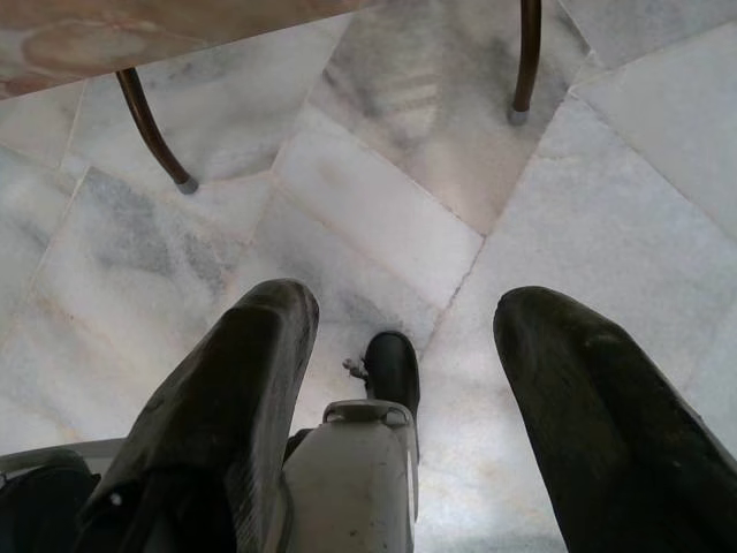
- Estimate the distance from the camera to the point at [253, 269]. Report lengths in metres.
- 0.653 m.
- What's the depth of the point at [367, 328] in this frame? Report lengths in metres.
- 0.638 m.
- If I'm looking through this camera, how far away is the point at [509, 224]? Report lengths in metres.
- 0.629 m.
